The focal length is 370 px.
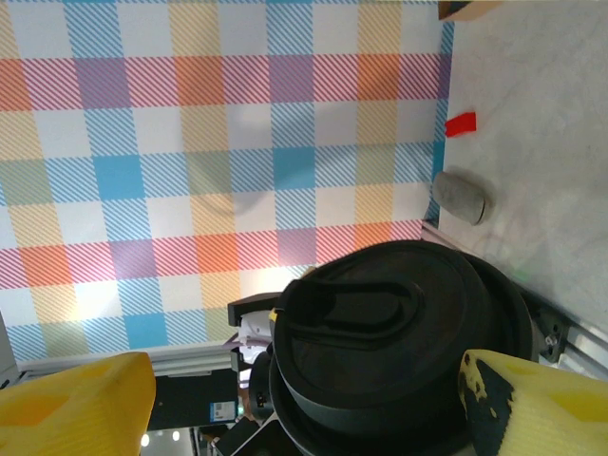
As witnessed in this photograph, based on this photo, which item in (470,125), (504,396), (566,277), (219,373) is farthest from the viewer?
(219,373)

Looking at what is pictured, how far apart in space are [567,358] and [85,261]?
856mm

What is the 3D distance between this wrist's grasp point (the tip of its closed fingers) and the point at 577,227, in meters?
0.49

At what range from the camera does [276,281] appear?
85.3 centimetres

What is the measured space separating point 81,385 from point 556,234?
21.89 inches

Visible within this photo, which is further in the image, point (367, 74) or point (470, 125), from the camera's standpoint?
point (367, 74)

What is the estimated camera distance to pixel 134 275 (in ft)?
2.63

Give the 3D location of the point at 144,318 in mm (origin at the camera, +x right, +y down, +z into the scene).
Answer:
(-348, 201, 835)

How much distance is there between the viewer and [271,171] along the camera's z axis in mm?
773

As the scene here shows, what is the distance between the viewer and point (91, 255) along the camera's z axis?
30.53 inches

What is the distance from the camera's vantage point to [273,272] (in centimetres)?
84.4

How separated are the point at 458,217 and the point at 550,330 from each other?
9.23 inches

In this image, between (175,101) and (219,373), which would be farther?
(219,373)

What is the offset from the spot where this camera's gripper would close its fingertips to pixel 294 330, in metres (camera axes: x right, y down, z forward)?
(-0.003, 0.004, 0.053)

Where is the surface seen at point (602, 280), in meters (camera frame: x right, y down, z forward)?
(0.345, 0.059, 0.421)

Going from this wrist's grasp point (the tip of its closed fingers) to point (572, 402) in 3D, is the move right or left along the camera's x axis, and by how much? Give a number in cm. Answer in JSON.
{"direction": "right", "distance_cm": 4.9}

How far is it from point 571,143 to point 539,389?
495 millimetres

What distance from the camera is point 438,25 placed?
73.5 centimetres

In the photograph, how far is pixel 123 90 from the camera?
0.69 m

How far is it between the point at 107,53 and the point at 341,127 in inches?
18.00

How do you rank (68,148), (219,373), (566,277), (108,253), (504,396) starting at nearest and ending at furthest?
1. (504,396)
2. (566,277)
3. (68,148)
4. (108,253)
5. (219,373)

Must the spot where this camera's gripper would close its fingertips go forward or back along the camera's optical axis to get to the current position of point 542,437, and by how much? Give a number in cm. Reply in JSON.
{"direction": "back", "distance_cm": 3.1}

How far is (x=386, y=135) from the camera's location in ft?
2.57

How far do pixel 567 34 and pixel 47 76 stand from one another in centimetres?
81.0

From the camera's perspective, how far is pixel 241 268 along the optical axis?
32.70 inches

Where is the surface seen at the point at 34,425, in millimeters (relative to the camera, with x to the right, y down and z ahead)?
(-44, 32, 61)
